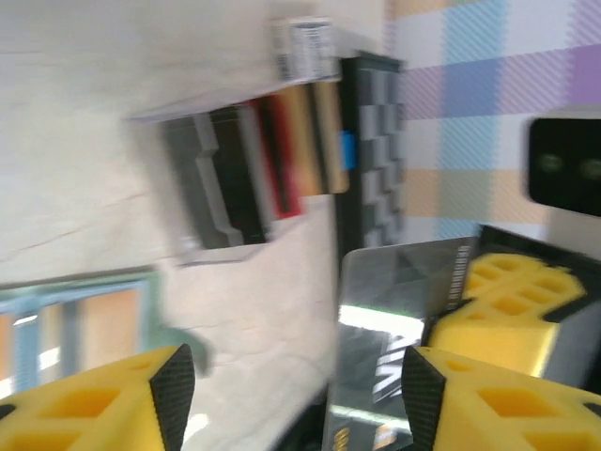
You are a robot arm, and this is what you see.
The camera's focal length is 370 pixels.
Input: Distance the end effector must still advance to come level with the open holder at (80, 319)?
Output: 8.8 centimeters
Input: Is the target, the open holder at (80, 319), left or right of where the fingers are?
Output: left
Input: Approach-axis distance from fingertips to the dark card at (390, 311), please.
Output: 2.6 centimeters
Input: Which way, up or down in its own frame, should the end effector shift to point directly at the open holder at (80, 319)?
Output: down
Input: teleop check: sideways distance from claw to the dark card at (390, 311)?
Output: right by 3.0 centimeters
